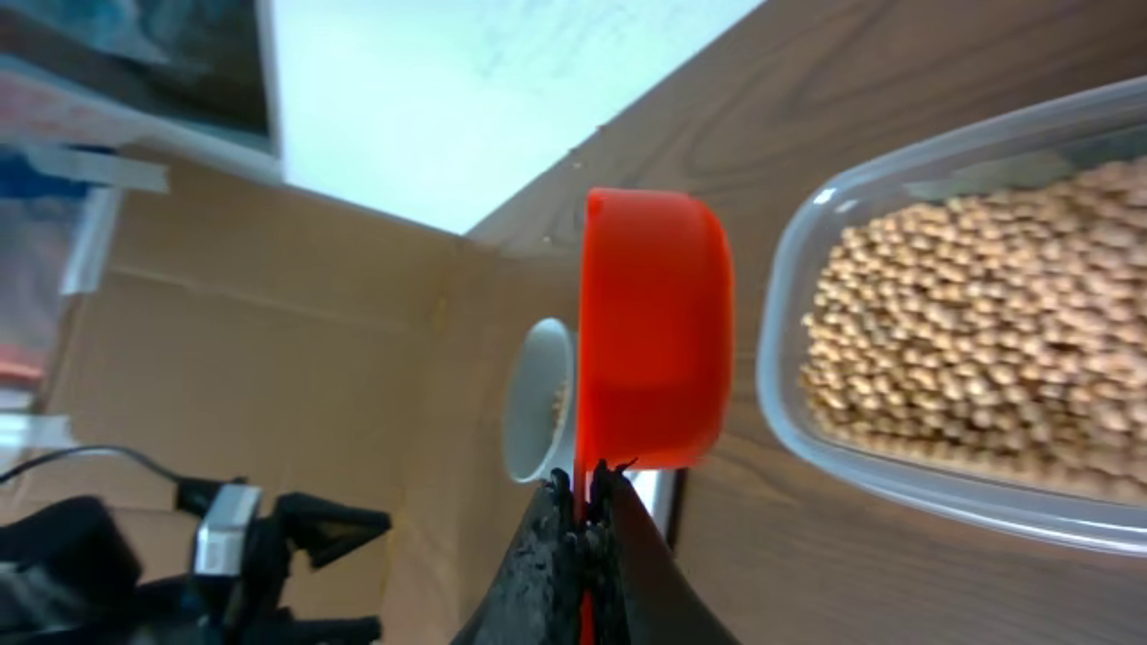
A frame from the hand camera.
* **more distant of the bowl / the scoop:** the bowl
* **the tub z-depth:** 19.3 cm
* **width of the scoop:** 2.7 cm
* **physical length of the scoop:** 5.3 cm
